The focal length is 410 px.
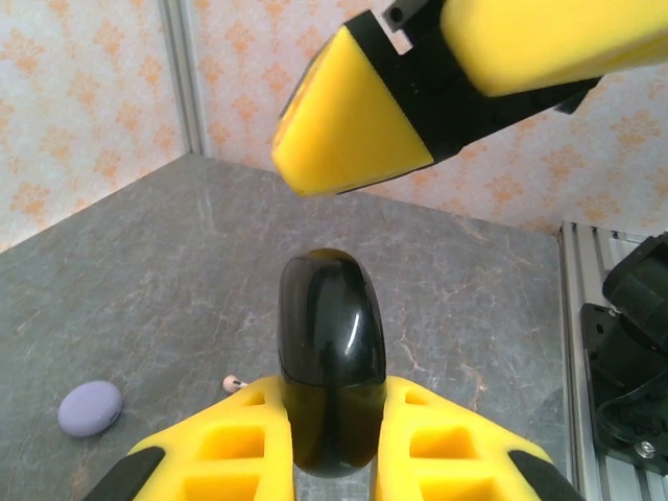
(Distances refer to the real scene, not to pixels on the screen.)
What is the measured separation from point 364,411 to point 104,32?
0.767 meters

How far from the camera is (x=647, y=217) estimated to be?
0.615 meters

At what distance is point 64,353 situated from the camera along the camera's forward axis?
418 millimetres

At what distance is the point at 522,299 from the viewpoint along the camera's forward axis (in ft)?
1.671

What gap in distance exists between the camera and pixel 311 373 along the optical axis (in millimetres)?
71

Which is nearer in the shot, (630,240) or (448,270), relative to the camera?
(448,270)

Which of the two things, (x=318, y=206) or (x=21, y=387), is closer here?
(x=21, y=387)

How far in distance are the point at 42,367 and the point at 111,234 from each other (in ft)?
0.792

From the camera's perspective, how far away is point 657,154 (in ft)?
1.865

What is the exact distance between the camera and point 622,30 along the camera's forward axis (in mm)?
56

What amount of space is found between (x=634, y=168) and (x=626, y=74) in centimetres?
13.5

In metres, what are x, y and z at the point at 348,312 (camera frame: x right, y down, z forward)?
(0.004, 0.011, 0.076)

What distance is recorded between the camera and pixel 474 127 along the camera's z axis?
156 mm

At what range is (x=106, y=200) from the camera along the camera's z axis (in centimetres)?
67.3

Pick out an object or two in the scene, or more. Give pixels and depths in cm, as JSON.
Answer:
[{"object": "black case", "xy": [329, 356], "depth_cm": 7.1}]

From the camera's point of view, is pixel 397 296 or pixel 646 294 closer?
pixel 646 294

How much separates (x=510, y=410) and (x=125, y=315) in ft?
1.369

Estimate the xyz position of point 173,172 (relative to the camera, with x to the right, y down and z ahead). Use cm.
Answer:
(-29.0, -14.7, 76.4)
